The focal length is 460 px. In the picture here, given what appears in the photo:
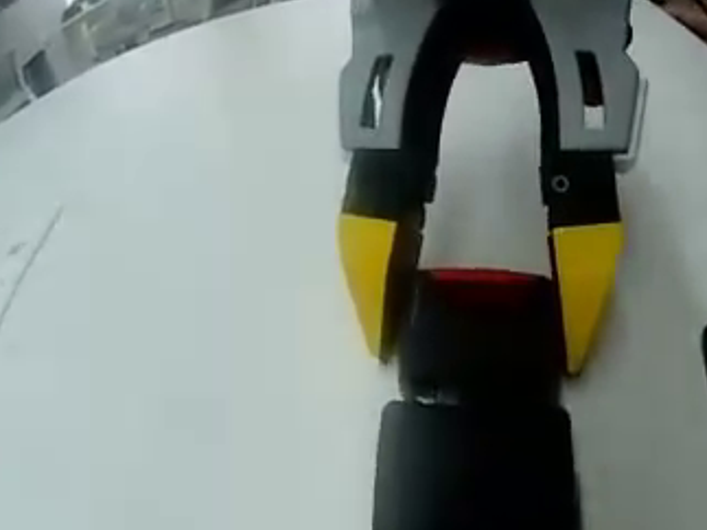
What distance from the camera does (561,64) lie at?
0.126 metres

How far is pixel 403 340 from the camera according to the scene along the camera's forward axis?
143 mm

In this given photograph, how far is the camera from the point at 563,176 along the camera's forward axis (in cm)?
12.7

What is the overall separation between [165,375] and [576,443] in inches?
6.17

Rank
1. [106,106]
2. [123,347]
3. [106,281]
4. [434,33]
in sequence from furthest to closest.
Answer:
[106,106]
[106,281]
[123,347]
[434,33]

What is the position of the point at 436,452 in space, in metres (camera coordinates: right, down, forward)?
(0.019, 0.045, 0.104)

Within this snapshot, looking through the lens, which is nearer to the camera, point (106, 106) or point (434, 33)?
point (434, 33)

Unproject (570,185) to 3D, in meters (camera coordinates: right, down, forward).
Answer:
(0.063, -0.026, 0.126)

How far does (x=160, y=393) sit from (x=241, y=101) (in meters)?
0.244

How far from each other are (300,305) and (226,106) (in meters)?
0.226

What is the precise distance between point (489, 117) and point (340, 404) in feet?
0.640

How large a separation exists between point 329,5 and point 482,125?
38.1 cm

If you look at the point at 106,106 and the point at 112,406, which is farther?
the point at 106,106

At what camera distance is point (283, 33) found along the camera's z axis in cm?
45.8

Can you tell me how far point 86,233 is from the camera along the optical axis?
267 mm

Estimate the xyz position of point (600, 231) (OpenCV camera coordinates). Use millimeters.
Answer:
(72, -12, 123)

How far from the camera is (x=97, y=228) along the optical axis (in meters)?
0.266

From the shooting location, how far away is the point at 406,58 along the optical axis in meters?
0.147

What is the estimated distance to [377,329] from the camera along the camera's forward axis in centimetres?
15.6

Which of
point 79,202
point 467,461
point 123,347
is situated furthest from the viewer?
point 79,202

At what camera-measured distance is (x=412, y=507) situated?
0.095 meters

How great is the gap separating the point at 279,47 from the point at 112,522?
16.50 inches

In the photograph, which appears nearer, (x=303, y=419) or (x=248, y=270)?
(x=303, y=419)
